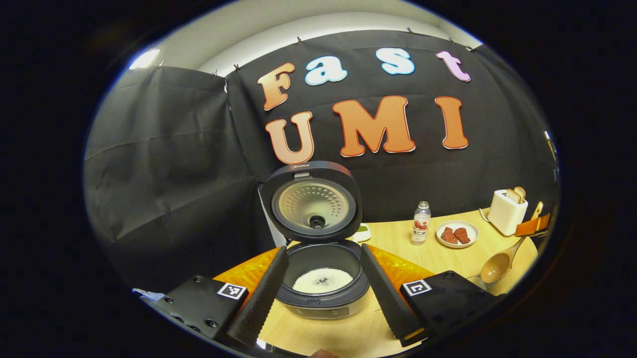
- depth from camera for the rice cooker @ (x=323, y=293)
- 0.233 metres.
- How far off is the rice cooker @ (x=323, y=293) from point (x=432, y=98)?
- I get 0.907 metres.
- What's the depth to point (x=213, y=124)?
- 0.759 metres.
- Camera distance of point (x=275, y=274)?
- Maybe 0.103 metres.
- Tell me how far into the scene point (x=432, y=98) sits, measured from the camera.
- It's 0.497 metres away.
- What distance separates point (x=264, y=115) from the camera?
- Approximately 0.878 metres.
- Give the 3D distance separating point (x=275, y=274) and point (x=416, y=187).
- That's roughly 0.773 metres.
